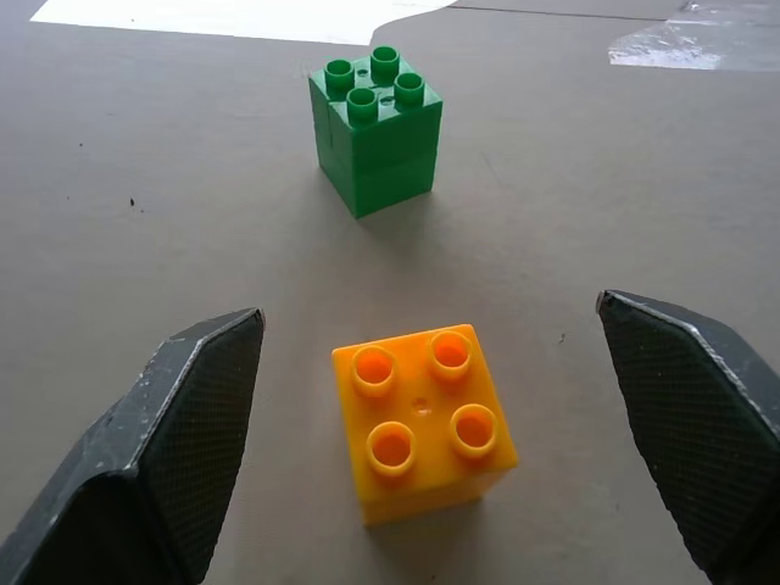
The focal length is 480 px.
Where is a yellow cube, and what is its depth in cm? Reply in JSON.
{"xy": [422, 419], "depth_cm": 8.8}
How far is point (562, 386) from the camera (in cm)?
11.6
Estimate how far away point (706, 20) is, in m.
0.210
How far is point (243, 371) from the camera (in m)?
0.090
